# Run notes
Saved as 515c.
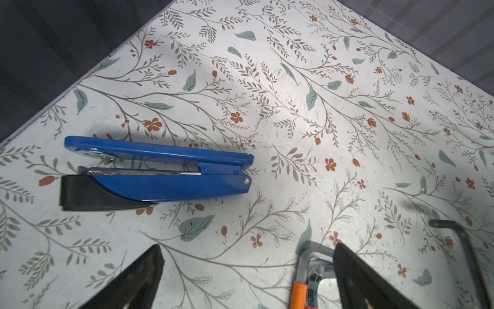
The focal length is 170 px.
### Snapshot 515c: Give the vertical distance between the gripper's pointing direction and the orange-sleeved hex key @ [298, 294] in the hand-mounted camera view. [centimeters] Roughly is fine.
down by 9 centimeters

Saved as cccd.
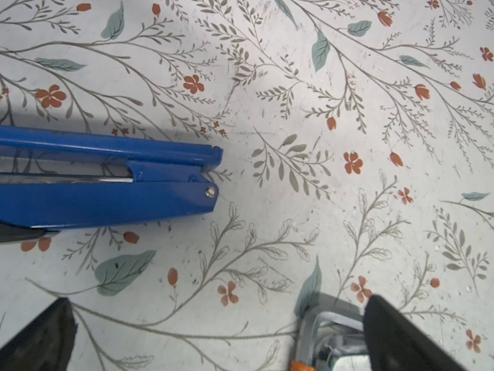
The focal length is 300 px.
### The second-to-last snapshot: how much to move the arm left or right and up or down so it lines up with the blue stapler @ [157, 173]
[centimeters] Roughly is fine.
left by 7 centimeters; up by 1 centimeter

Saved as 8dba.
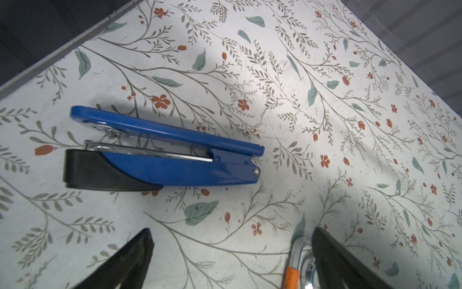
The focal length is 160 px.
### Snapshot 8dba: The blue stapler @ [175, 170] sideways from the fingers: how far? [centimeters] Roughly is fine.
left by 4 centimeters

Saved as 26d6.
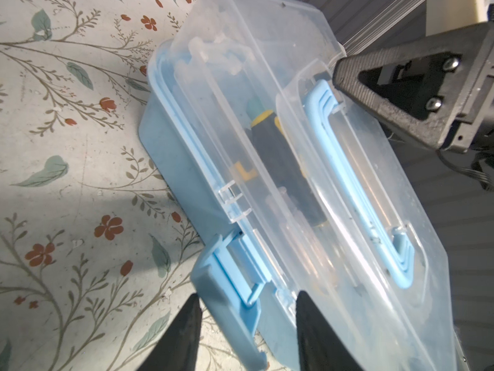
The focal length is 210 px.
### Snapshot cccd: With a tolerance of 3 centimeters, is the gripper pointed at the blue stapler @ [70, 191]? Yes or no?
no

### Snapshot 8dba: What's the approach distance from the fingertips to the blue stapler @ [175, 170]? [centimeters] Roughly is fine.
4 centimeters

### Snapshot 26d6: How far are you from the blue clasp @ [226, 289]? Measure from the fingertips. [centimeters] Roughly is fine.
1 centimeter

